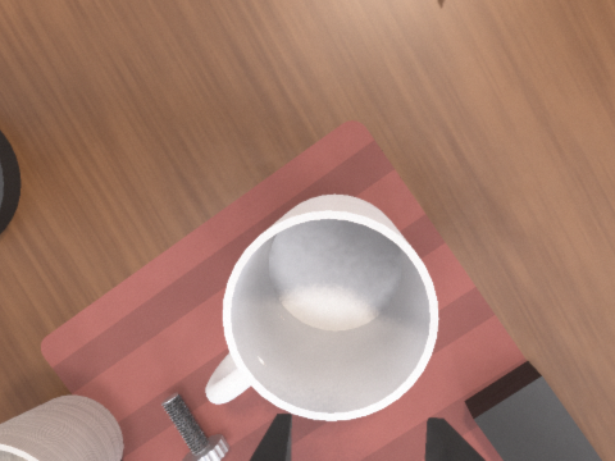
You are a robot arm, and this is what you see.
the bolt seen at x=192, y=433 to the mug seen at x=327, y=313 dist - 10.7cm
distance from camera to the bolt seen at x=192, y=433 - 32.8cm
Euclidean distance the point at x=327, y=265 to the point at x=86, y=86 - 17.7cm
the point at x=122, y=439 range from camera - 35.0cm
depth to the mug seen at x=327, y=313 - 32.8cm
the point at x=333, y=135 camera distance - 31.9cm
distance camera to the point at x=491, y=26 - 30.7cm
